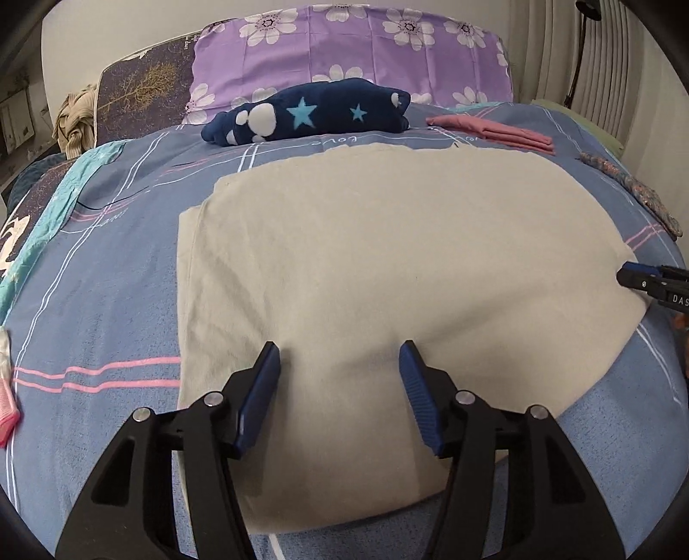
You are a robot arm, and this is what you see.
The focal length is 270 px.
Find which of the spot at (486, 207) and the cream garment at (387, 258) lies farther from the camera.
The spot at (486, 207).

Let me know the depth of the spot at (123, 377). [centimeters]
About 11.3 cm.

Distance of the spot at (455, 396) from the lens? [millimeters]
About 74 mm.

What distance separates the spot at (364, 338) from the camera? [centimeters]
About 12.5 cm.

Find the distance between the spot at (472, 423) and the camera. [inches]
About 2.4 in.

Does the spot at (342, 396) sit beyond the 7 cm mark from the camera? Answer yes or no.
Yes.

